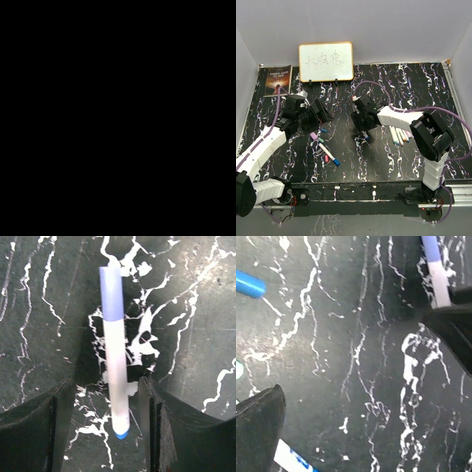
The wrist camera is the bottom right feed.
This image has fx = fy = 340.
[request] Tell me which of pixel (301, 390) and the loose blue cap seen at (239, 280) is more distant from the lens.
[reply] Pixel (301, 390).
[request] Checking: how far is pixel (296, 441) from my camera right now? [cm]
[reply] 29.0 centimeters.
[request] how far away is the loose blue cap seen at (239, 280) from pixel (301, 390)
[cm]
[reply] 9.8 centimeters.
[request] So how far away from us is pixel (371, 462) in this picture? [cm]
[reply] 34.4 centimeters.
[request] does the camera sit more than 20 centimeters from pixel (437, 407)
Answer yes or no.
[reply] Yes.
